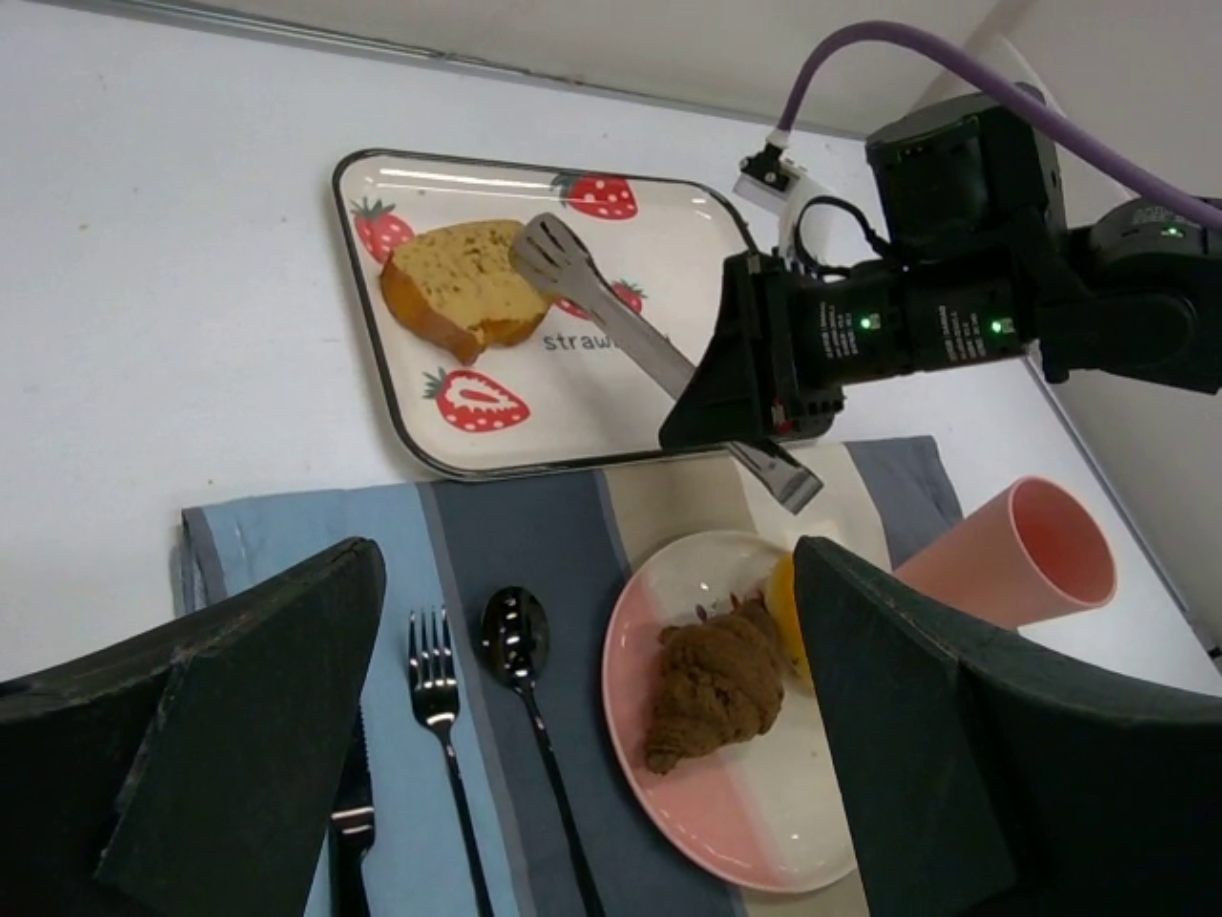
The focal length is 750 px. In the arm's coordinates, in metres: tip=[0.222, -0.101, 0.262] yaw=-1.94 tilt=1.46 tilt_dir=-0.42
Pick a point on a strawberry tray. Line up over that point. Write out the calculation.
Strawberry tray: at (548, 402)
Where the gripper would land: (383, 769)
Offset right in the image ≈ 0.071 m
Offset up in the image ≈ 0.234 m
Image right, in the arm's axes = (cos(yaw), sin(yaw)) = (cos(-1.94), sin(-1.94)) = (-0.361, -0.933)
Image up, in the arm's axes = (-sin(yaw), cos(yaw)) = (0.933, -0.361)
Move = offset right × image right + offset up × image up = 0.071 × (-0.361, -0.933) + 0.234 × (0.933, -0.361) = (0.193, -0.151) m
Goal = tip + move = (0.222, -0.101) + (0.193, -0.151) = (0.415, -0.252) m
Length of the move = √(0.193² + (-0.151)²) = 0.245 m
Lined up before moving (within 0.02 m)? 0.245 ≥ 0.02, so no
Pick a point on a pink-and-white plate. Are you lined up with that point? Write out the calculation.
Pink-and-white plate: at (753, 810)
Where the gripper would land: (383, 769)
Offset right in the image ≈ 0.201 m
Offset up in the image ≈ -0.009 m
Image right, in the arm's axes = (cos(yaw), sin(yaw)) = (cos(-1.94), sin(-1.94)) = (-0.361, -0.933)
Image up, in the arm's axes = (-sin(yaw), cos(yaw)) = (0.933, -0.361)
Move = offset right × image right + offset up × image up = 0.201 × (-0.361, -0.933) + (-0.009) × (0.933, -0.361) = (-0.081, -0.184) m
Goal = tip + move = (0.222, -0.101) + (-0.081, -0.184) = (0.141, -0.285) m
Length of the move = √((-0.081)² + (-0.184)²) = 0.201 m
Lined up (within 0.02 m)? 0.201 ≥ 0.02, so no
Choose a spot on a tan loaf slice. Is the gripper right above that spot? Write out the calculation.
Tan loaf slice: at (451, 287)
Where the gripper would land: (383, 769)
Offset right in the image ≈ -0.006 m (as if seen from straight overhead; perspective puts the point's pixel right of the landing spot)
Offset up in the image ≈ 0.285 m
Image right, in the arm's axes = (cos(yaw), sin(yaw)) = (cos(-1.94), sin(-1.94)) = (-0.361, -0.933)
Image up, in the arm's axes = (-sin(yaw), cos(yaw)) = (0.933, -0.361)
Move = offset right × image right + offset up × image up = -0.006 × (-0.361, -0.933) + 0.285 × (0.933, -0.361) = (0.268, -0.097) m
Goal = tip + move = (0.222, -0.101) + (0.268, -0.097) = (0.490, -0.198) m
Length of the move = √(0.268² + (-0.097)²) = 0.285 m
Lined up (within 0.02 m)? 0.285 ≥ 0.02, so no
